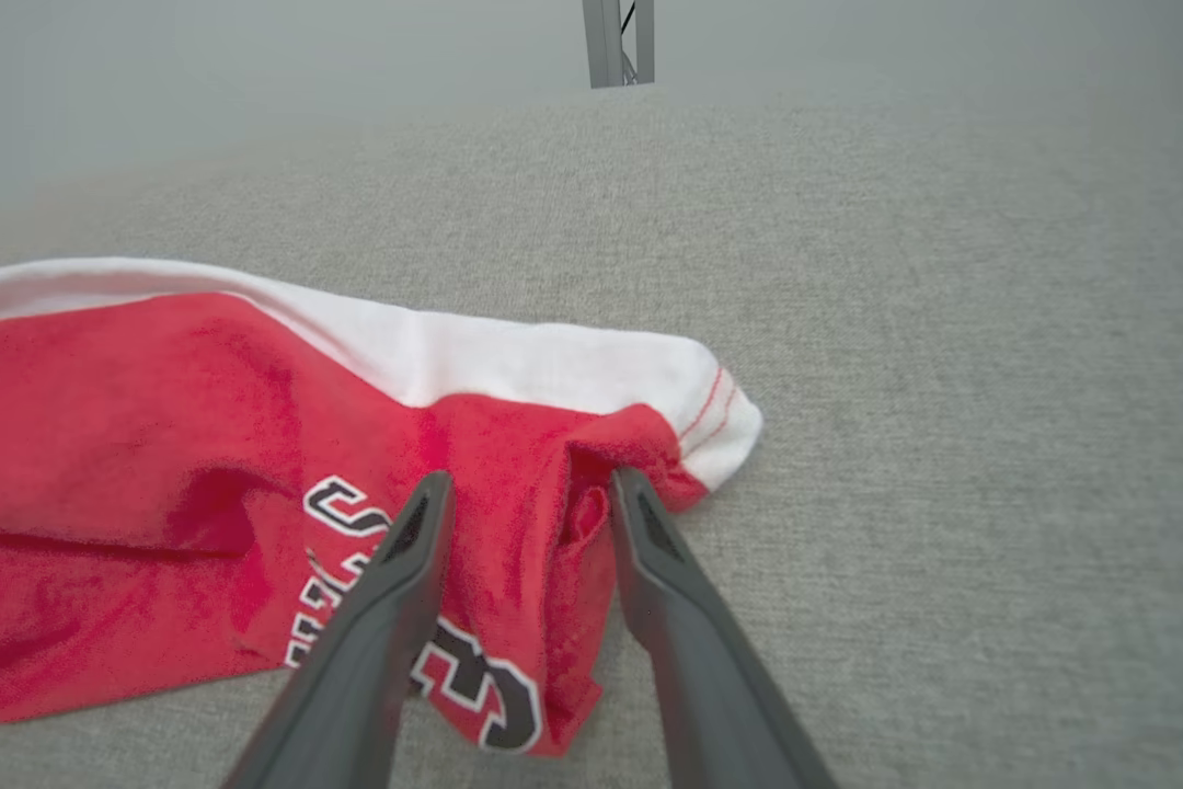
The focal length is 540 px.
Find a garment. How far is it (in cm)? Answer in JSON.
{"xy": [138, 436], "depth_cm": 12.4}
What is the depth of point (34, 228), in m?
0.323
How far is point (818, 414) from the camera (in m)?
0.131
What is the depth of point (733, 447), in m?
0.120
